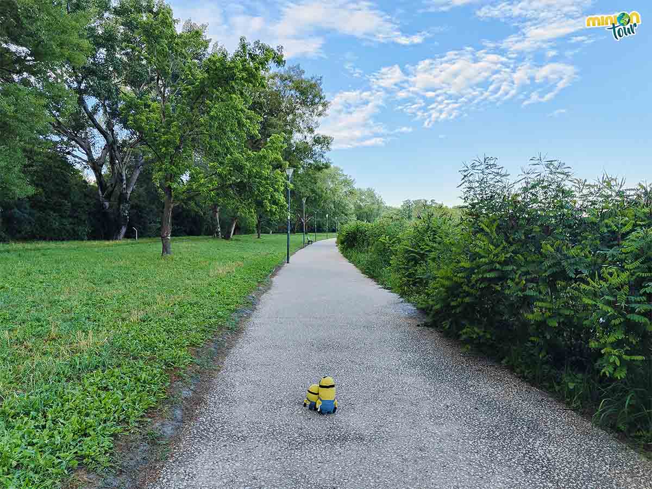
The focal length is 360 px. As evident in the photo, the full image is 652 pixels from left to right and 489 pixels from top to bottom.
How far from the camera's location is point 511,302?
3635 millimetres

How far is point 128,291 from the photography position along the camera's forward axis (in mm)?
7148

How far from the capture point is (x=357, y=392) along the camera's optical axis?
3270 mm

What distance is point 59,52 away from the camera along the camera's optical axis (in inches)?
558

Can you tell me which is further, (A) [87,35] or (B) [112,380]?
(A) [87,35]

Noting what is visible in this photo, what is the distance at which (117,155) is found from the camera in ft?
76.6

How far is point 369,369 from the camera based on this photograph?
3.83 m

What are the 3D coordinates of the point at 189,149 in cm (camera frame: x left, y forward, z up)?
(498, 1312, 349)

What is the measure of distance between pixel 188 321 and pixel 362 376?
9.02 feet

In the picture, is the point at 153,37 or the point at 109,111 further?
the point at 109,111

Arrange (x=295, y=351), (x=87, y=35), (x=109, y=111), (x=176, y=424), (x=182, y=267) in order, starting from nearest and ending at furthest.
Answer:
(x=176, y=424) → (x=295, y=351) → (x=182, y=267) → (x=87, y=35) → (x=109, y=111)

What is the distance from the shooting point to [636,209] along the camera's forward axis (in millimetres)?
2900

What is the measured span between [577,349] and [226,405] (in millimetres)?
3173

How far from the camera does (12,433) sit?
7.36 feet

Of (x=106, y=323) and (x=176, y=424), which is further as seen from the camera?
(x=106, y=323)

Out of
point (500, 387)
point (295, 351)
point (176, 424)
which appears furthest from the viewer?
point (295, 351)

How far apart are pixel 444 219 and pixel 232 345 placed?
4617 millimetres

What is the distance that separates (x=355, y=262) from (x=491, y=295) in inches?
444

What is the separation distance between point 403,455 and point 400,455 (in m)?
0.02

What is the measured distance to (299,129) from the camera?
89.4 feet

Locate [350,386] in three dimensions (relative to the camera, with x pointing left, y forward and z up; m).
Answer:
(-0.23, 3.38, -1.34)

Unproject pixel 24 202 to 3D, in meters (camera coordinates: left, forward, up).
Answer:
(22.97, 27.28, 3.16)

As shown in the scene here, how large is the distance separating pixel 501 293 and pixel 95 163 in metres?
26.9
